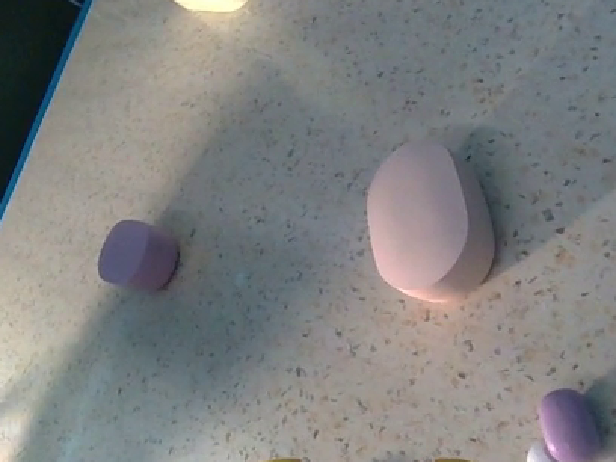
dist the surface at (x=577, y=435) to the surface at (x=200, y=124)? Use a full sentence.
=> A straight line from the surface at (x=577, y=435) to the surface at (x=200, y=124) would be 0.313 m long.
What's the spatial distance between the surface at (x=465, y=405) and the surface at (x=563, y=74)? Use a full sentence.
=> The surface at (x=465, y=405) and the surface at (x=563, y=74) are 0.123 m apart.
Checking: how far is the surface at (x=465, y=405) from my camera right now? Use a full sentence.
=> The distance from the camera to the surface at (x=465, y=405) is 0.192 m.
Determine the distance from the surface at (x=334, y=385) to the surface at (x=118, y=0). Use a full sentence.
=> distance from the surface at (x=334, y=385) to the surface at (x=118, y=0) is roughly 0.519 m
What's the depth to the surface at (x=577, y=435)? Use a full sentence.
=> The depth at the surface at (x=577, y=435) is 0.151 m.
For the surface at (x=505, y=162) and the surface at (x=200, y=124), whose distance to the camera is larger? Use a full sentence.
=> Of the pair the surface at (x=505, y=162) and the surface at (x=200, y=124), the one farther out is the surface at (x=200, y=124).
